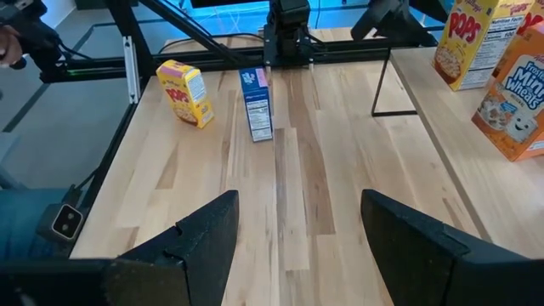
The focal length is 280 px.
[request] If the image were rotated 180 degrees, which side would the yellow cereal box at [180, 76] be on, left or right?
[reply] right
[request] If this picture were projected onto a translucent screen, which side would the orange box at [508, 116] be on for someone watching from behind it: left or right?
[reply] left
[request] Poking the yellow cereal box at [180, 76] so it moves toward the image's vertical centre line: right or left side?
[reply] left
